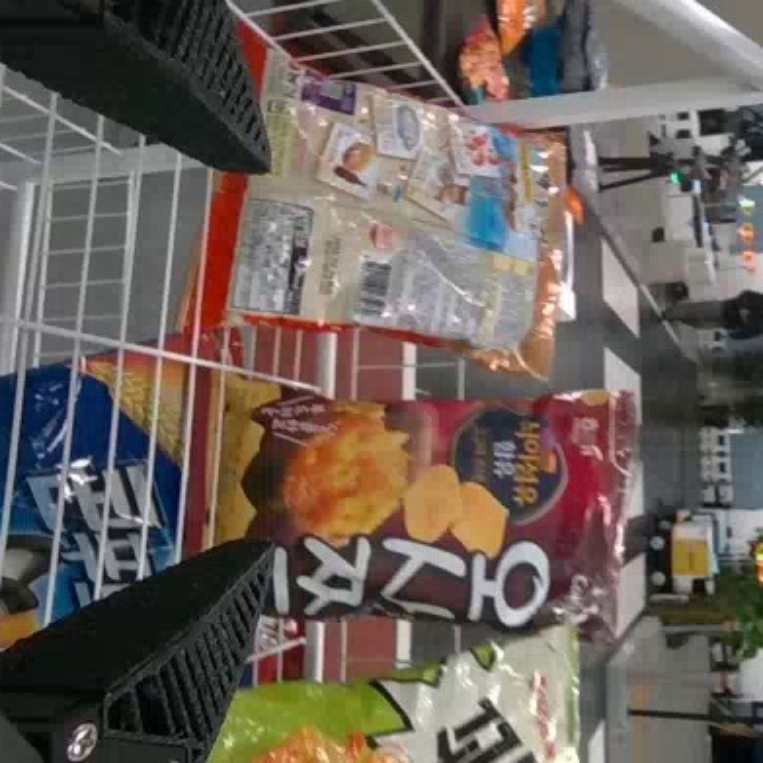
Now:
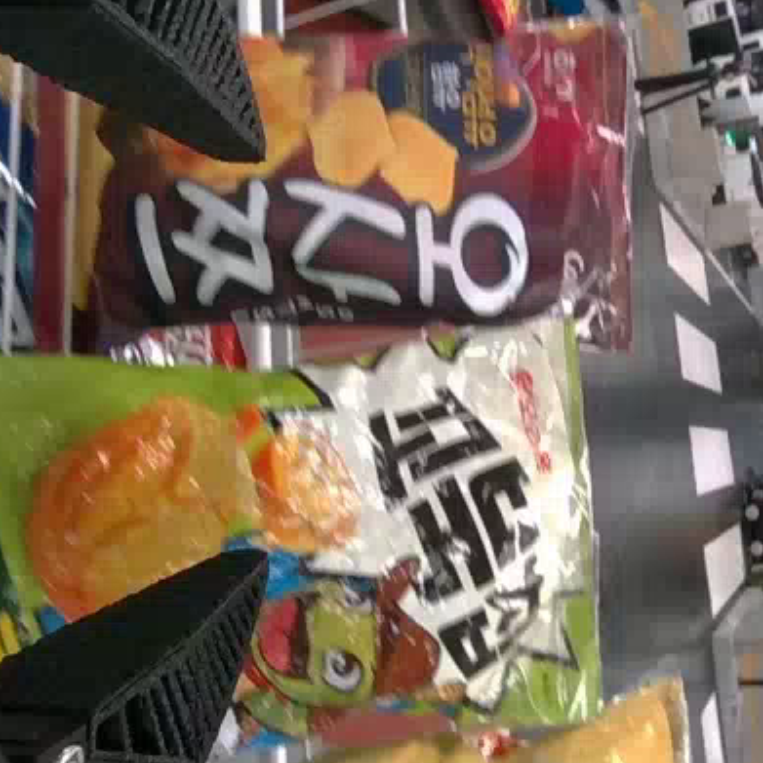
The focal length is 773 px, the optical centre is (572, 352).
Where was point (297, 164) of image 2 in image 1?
[392, 523]
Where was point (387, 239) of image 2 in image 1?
[451, 578]
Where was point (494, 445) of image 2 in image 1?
[517, 742]
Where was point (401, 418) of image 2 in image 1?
[457, 731]
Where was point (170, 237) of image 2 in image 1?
[296, 579]
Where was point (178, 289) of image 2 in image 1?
[292, 607]
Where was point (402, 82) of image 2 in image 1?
[472, 455]
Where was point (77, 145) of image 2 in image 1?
[217, 484]
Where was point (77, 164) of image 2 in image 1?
[217, 499]
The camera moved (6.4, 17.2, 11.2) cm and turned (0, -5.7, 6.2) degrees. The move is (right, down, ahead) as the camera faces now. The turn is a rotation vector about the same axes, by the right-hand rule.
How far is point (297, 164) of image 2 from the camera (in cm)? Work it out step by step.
In image 1: (392, 523)
Lens distortion: small
Corrected for the turn = (392, 523) rotated by (0, 5.7, -6.2) degrees = (490, 534)
Shift in y = 534 - 164 = 370 px
Pixels from centre = 534 - 352 = 182 px
Depth = (focal length * move down - pixels from centre * move ahead) / shift = (773 * 17.2 - 182 * 11.2) / 370 = (13295.6 - 2038.4) / 370 = 11257.2 / 370 = 30.4 cm
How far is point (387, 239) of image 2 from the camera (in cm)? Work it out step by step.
In image 1: (451, 578)
Lens distortion: small
Corrected for the turn = (451, 578) rotated by (0, 5.7, -6.2) degrees = (553, 583)
Shift in y = 583 - 239 = 344 px
Pixels from centre = 583 - 352 = 231 px
Depth = (focal length * move down - pixels from centre * move ahead) / shift = (773 * 17.2 - 231 * 11.2) / 344 = (13295.6 - 2587.2) / 344 = 10708.4 / 344 = 31.1 cm
